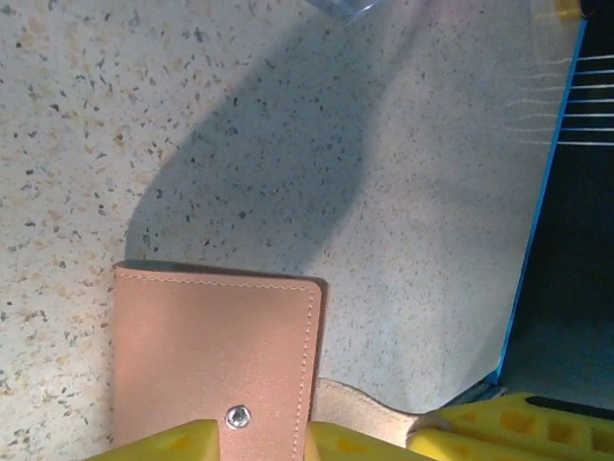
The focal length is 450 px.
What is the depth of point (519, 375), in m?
0.673
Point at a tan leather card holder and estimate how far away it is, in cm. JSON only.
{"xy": [212, 343], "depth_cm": 15.8}
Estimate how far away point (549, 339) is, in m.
0.644
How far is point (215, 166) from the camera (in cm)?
18.9
